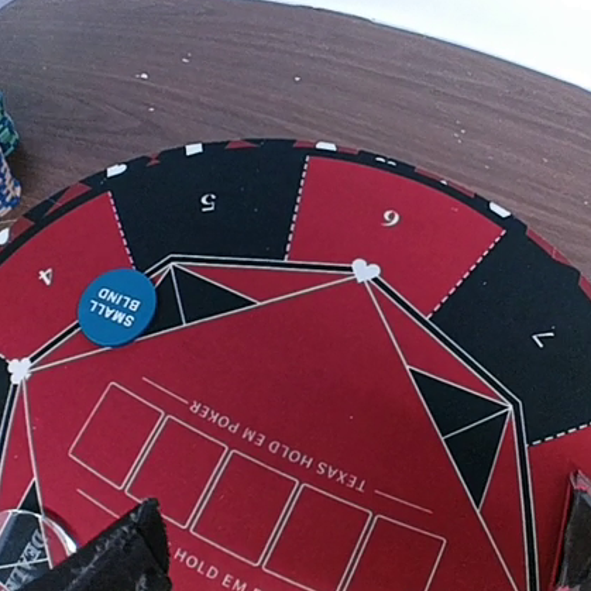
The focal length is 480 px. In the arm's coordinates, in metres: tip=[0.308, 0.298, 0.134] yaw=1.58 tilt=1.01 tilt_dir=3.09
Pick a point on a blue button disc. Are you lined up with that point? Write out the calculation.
Blue button disc: at (119, 303)
Spot straight below the gripper: (350, 551)
Error right in the picture ≈ -0.130 m
Error up in the picture ≈ 0.119 m
Picture right, in the arm's axes = (cos(yaw), sin(yaw)) = (cos(1.58), sin(1.58)) = (-0.009, 1.000)
Picture up, in the arm's axes = (-sin(yaw), cos(yaw)) = (-1.000, -0.009)
Move = error right · picture right + error up · picture up = -0.130 · (-0.009, 1.000) + 0.119 · (-1.000, -0.009) = (-0.118, -0.131) m
Target = tip + move = (0.308, 0.298) + (-0.118, -0.131) = (0.190, 0.167) m
Distance to move = √((-0.118)² + (-0.131)²) = 0.176 m
Lined up (within 0.02 m)? 0.176 ≥ 0.02, so no
